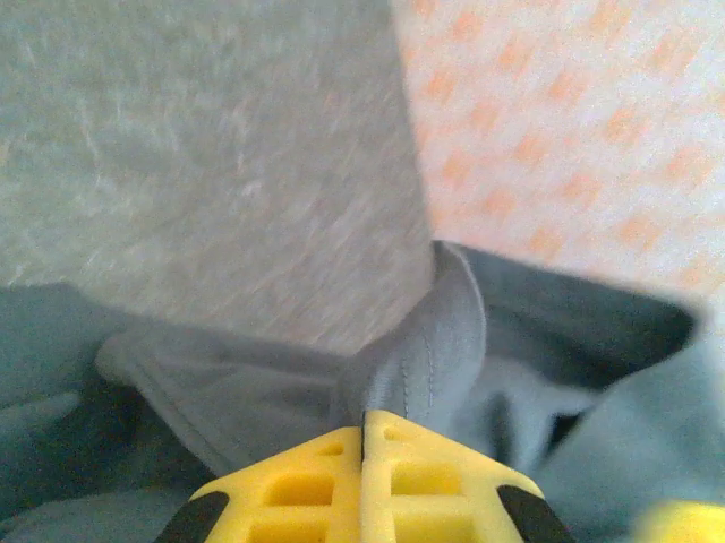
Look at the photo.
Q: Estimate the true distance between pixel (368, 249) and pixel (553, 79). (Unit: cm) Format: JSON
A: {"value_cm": 36.4}
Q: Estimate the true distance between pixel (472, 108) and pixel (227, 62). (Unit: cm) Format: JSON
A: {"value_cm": 41.9}
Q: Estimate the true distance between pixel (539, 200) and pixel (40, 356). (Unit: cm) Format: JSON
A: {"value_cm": 63.7}
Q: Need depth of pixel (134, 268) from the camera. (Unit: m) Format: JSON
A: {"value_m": 0.346}
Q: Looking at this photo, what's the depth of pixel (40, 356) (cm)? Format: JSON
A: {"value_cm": 28.3}
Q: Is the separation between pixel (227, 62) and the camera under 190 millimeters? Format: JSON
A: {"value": false}
